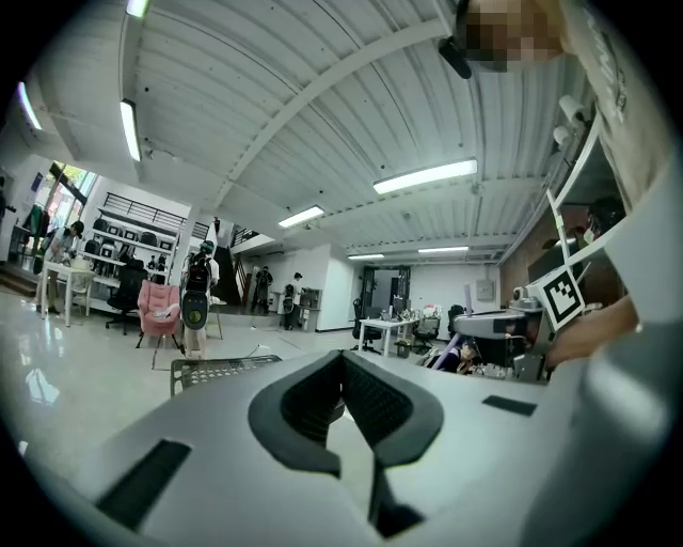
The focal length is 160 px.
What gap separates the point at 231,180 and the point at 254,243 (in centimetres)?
344.4

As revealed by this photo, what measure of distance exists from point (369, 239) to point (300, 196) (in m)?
2.297

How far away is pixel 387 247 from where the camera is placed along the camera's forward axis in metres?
4.455

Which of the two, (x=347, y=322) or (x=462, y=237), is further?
(x=347, y=322)

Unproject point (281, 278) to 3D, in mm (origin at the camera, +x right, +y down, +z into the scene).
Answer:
(-2150, 195, 5545)

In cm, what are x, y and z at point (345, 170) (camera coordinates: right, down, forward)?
(5.3, -144.6, 204.7)

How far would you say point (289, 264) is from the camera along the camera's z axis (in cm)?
545.0

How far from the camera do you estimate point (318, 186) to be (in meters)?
2.450

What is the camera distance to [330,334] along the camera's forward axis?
450.4 cm

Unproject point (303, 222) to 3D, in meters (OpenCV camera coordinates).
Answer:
(-0.927, -1.230, 3.795)

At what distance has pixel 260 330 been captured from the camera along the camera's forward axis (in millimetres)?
3730

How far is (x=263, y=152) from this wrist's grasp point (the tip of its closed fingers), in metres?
2.577

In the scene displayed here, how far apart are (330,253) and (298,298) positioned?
1684mm

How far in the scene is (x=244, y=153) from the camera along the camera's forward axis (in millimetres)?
1715

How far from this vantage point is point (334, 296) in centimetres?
497.0

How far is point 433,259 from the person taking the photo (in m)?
4.837

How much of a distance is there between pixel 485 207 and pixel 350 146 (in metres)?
2.503

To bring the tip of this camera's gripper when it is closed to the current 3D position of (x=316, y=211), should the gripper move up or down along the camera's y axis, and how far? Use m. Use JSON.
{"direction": "up", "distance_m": 1.051}

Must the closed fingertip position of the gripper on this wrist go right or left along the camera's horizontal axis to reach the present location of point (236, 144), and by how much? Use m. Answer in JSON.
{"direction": "left", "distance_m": 1.393}

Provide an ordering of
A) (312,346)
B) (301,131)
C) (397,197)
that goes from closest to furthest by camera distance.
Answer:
(301,131) < (397,197) < (312,346)

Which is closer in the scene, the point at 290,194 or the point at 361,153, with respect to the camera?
the point at 361,153

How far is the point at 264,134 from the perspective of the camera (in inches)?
53.11

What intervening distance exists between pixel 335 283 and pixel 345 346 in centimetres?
201.9

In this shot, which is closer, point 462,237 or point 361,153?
point 361,153

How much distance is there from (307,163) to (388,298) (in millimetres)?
4754

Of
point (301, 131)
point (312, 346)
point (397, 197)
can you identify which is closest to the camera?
point (301, 131)

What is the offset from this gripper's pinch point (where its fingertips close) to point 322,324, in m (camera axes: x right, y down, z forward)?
(-0.560, 1.472, 4.519)
